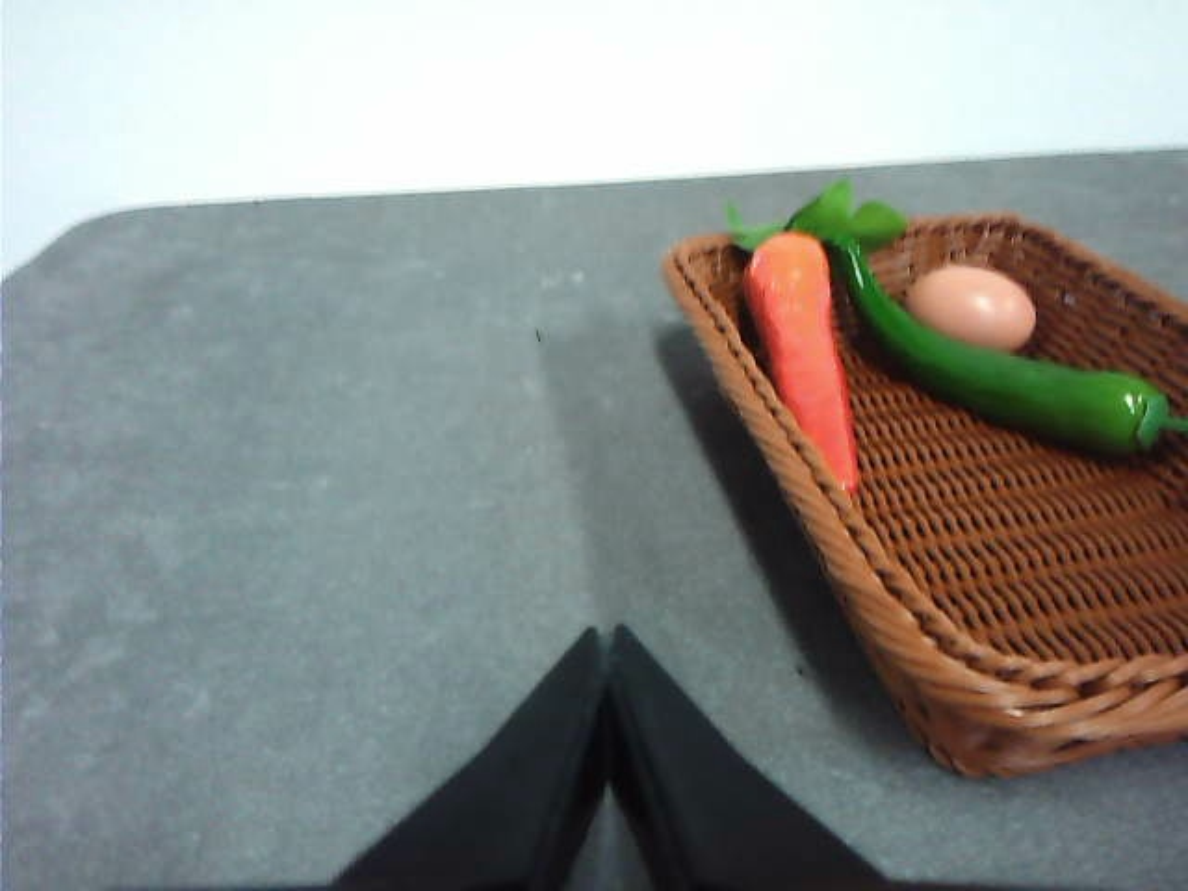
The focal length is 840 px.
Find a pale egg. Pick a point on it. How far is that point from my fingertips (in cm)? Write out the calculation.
Where the fingertips would meet: at (615, 649), depth ~ 12.3 cm
Pale egg: at (971, 305), depth ~ 39.5 cm
Forward = object depth - fingertip depth = 39.5 - 12.3 = 27.2 cm
Right of the fingertips ~ 16.8 cm
Down from the fingertips ~ -9.6 cm
Distance = sqrt(forward**2 + right**2 + down**2) = sqrt(27.2**2 + 16.8**2 + (-9.6)**2) = 33.4 cm
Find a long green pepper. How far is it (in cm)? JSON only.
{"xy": [1003, 383], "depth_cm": 35.5}
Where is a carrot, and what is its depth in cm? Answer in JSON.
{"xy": [804, 344], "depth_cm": 35.9}
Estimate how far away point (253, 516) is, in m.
0.349
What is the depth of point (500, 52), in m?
0.668
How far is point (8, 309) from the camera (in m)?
0.536
